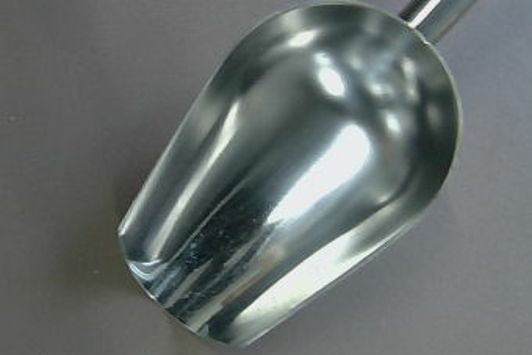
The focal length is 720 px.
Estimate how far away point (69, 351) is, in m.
0.31
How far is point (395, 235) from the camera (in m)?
0.29
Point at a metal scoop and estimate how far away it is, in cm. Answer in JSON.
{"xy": [301, 175], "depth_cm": 28.9}
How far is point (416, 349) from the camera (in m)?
0.30
